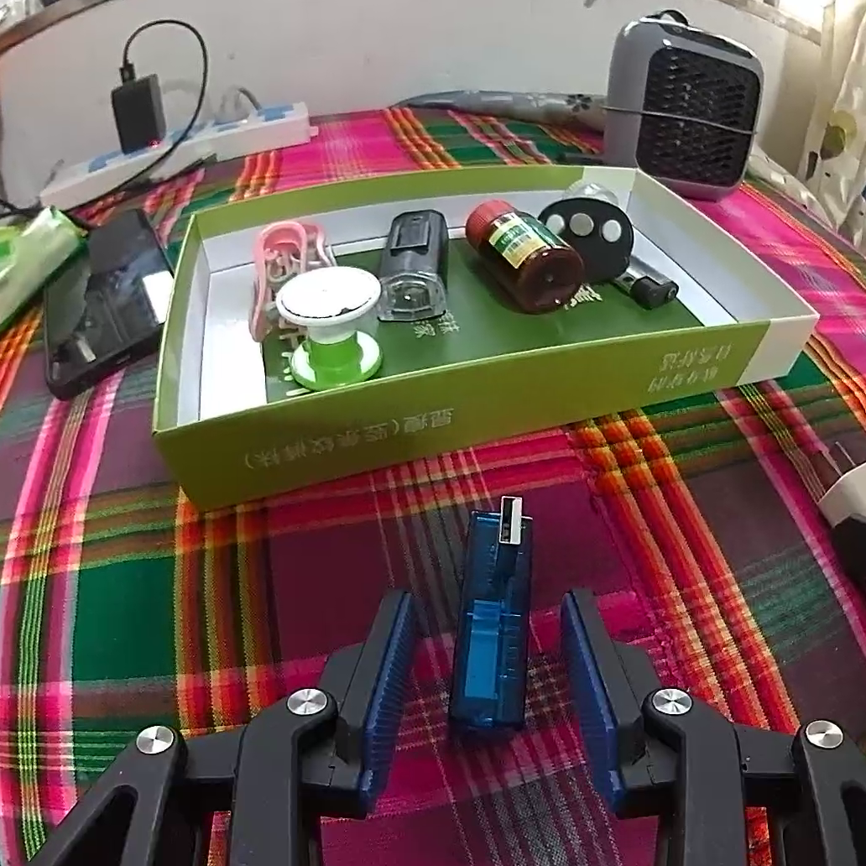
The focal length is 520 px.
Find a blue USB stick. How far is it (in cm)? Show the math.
Position in the image: (496, 586)
Edges: (460, 614), (528, 617)
Span in pixels = sqrt((528 - 460)^2 + (617 - 614)^2) = 68 px
Real span ≈ 1.5 cm
Distance = focal length * real span / span in pixels = 520 * 1.5 / 68 = 11.5 cm
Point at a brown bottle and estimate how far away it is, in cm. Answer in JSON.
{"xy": [524, 257], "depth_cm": 18.5}
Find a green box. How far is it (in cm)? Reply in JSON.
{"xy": [235, 431], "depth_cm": 12.0}
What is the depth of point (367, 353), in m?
0.18
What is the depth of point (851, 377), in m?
0.21
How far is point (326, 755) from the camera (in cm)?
7.1
